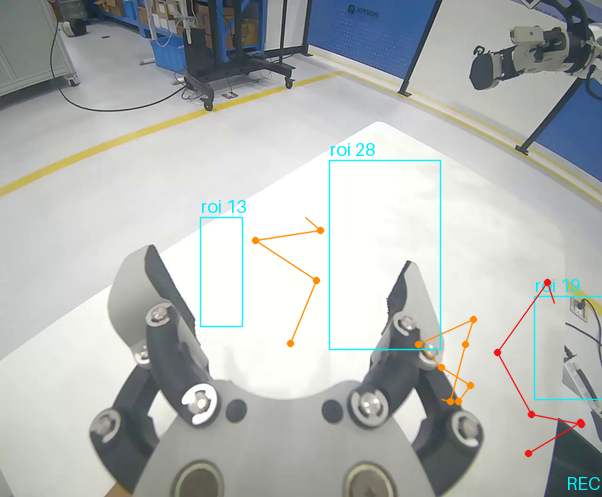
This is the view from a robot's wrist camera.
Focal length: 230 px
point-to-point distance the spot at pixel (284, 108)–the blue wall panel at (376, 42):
1.67 meters
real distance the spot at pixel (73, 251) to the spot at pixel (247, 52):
2.56 meters
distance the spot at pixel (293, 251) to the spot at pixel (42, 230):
1.41 meters
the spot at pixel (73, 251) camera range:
0.99 meters
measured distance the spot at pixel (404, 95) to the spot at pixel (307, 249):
3.25 meters
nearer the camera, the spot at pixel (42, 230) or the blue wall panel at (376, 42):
the spot at pixel (42, 230)
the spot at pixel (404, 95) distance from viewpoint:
2.62 meters
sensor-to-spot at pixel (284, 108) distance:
2.02 meters
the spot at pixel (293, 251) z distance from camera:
0.36 meters
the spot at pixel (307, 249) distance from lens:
0.37 meters
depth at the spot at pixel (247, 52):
2.31 meters
